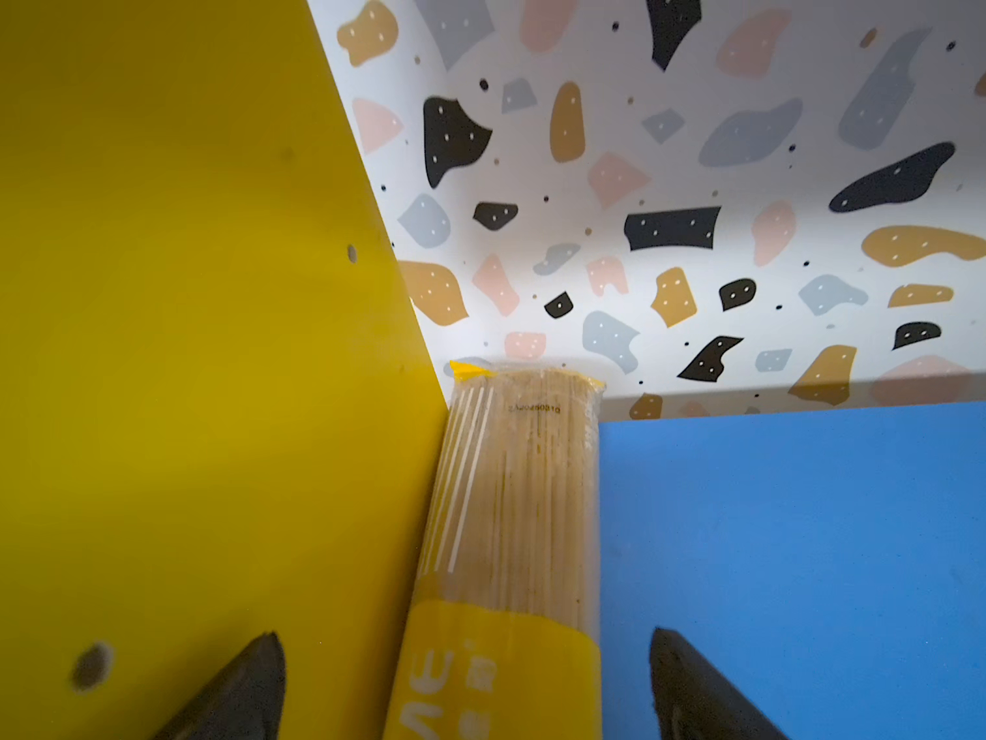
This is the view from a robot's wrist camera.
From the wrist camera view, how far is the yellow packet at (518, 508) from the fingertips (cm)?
9.6 cm

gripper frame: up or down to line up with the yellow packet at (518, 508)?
down

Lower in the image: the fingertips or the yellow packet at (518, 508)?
the fingertips

